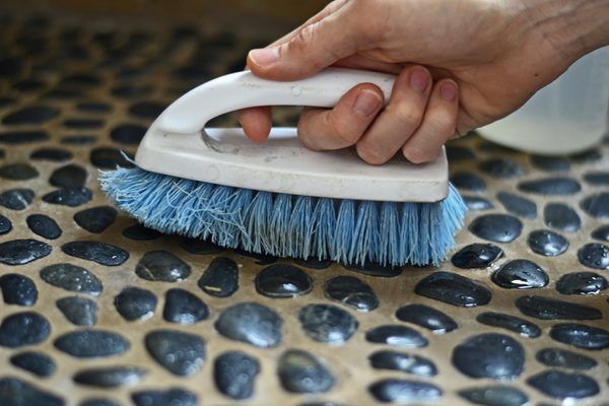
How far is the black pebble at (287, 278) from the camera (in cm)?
71.9
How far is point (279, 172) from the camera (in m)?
0.73
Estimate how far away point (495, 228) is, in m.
0.78
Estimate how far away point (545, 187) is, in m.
0.82
